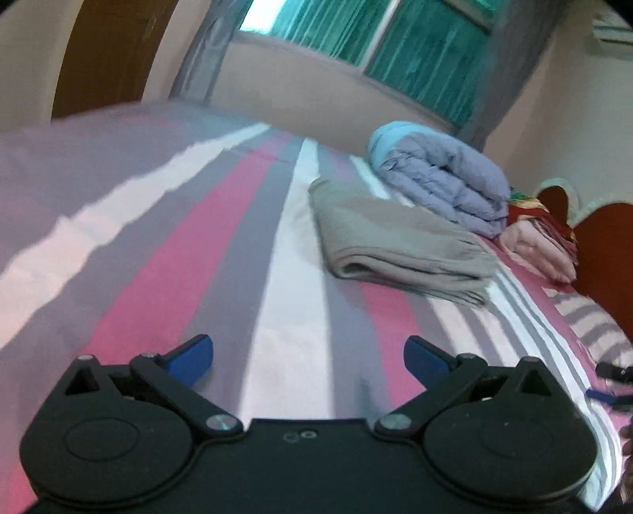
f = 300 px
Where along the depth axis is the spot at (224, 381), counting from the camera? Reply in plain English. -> Looking through the camera, the spot at (224, 381) is about 153 mm away.
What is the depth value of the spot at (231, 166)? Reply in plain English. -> The spot at (231, 166) is at a depth of 466 mm.
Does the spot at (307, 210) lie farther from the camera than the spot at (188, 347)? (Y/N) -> Y
